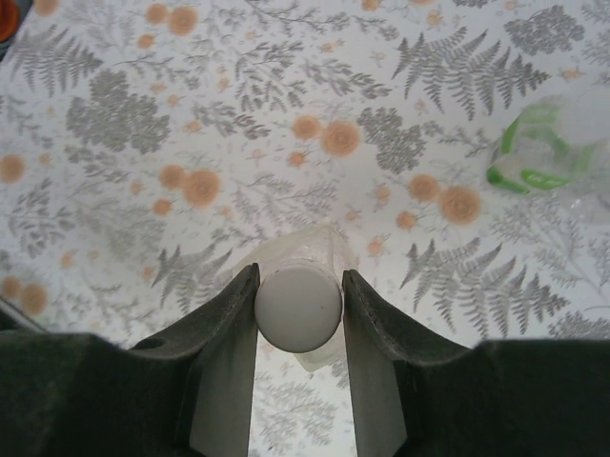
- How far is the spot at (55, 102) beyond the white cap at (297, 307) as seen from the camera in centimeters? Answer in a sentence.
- From the camera, the spot at (55, 102) is more distant than the white cap at (297, 307) by 36.9cm.
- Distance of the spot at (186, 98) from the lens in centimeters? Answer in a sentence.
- The range from the camera to the spot at (186, 98) is 46.3cm.
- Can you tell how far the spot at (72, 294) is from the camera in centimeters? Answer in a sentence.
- The picture puts the spot at (72, 294) at a depth of 46.7cm.
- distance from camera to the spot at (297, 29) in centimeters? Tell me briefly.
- The scene depth at the spot at (297, 29) is 44.3cm.
